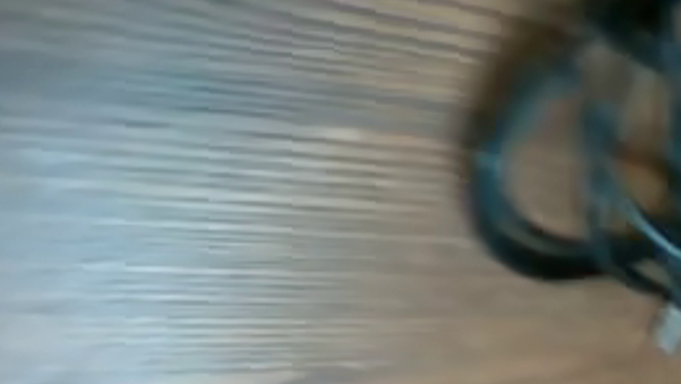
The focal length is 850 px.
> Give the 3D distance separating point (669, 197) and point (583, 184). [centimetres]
3.1
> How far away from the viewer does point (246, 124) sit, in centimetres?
19.7
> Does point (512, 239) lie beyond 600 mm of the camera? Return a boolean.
False
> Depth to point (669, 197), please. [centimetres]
24.1
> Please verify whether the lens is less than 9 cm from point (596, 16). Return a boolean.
False
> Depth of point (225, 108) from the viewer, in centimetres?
19.4
